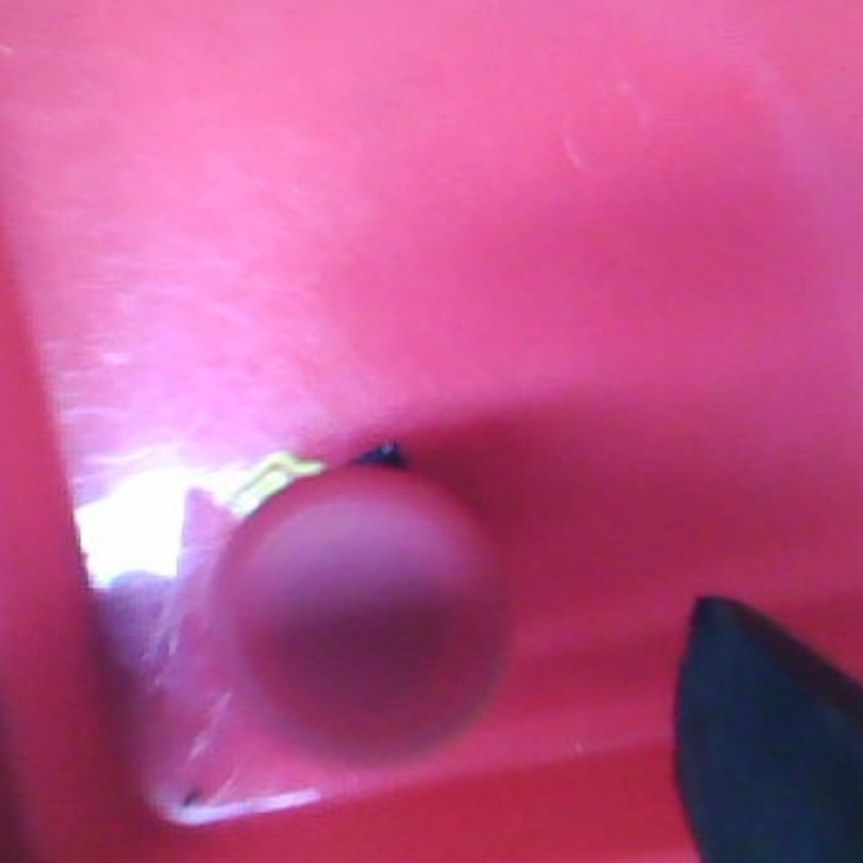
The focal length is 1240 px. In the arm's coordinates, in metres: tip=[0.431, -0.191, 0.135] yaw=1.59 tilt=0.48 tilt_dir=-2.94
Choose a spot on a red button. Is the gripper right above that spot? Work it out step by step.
Red button: pixel (364, 616)
Spot straight below the gripper: (330, 655)
Offset right in the picture ≈ 0.004 m
Offset up in the picture ≈ 0.005 m
Picture right, in the arm's axes = (cos(yaw), sin(yaw)) = (cos(1.59), sin(1.59)) = (-0.019, 1.000)
Picture up, in the arm's axes = (-sin(yaw), cos(yaw)) = (-1.000, -0.019)
Move = offset right × picture right + offset up × picture up = 0.004 × (-0.019, 1.000) + 0.005 × (-1.000, -0.019) = (-0.005, 0.004) m
Goal = tip + move = (0.431, -0.191) + (-0.005, 0.004) = (0.426, -0.187) m
Length of the move = √((-0.005)² + 0.004²) = 0.006 m
Lined up (within 0.02 m)? 0.006 < 0.02, so yes
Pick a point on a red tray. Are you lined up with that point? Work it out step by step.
Red tray: pixel (483, 117)
Spot straight below the gripper: (330, 655)
Offset right in the picture ≈ 0.026 m
Offset up in the picture ≈ 0.089 m
Picture right, in the arm's axes = (cos(yaw), sin(yaw)) = (cos(1.59), sin(1.59)) = (-0.019, 1.000)
Picture up, in the arm's axes = (-sin(yaw), cos(yaw)) = (-1.000, -0.019)
Move = offset right × picture right + offset up × picture up = 0.026 × (-0.019, 1.000) + 0.089 × (-1.000, -0.019) = (-0.089, 0.024) m
Goal = tip + move = (0.431, -0.191) + (-0.089, 0.024) = (0.342, -0.167) m
Length of the move = √((-0.089)² + 0.024²) = 0.092 m
Lined up (within 0.02 m)? 0.092 ≥ 0.02, so no
